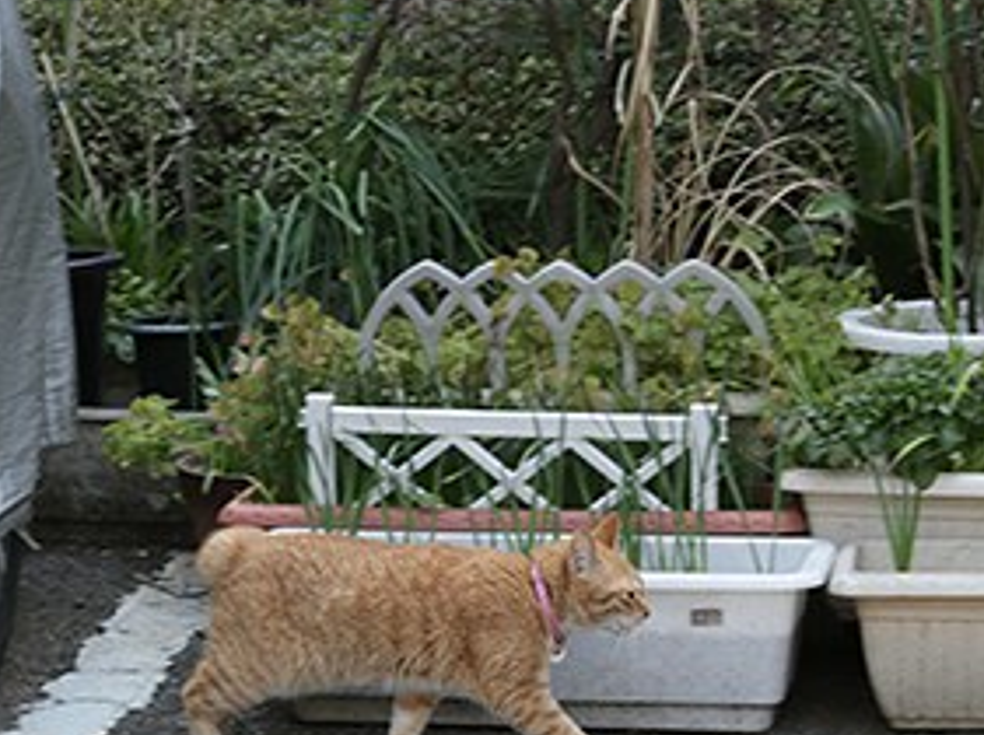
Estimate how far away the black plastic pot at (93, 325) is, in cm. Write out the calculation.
Edge pixels: (99, 250), (81, 406)
Physical size ≈ 35.9 cm
Size in the image = √((99 − 81)² + (406 − 250)²) = 157 px
Focal length ≈ 2840 px
Depth = focal length × physical size ÷ size in the image = 2840 × 35.9 ÷ 157 = 649.4 cm
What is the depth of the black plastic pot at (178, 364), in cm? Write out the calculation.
Edge pixels: (128, 328), (228, 328)
Physical size ≈ 22.9 cm
Size in the image = 228 − 128 = 100 px
Depth = focal length × physical size ÷ size in the image = 2840 × 22.9 ÷ 100 = 650.4 cm
